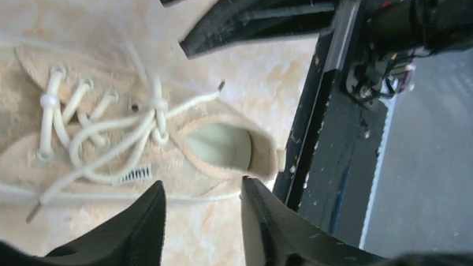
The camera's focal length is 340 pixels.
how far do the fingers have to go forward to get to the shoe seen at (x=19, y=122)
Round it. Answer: It's 5 centimetres.
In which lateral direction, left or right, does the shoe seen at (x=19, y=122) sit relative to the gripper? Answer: Left, judging by the image.
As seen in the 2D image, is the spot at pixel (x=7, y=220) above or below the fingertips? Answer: In the 2D image, the spot at pixel (x=7, y=220) is below the fingertips.
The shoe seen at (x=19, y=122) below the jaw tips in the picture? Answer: No.
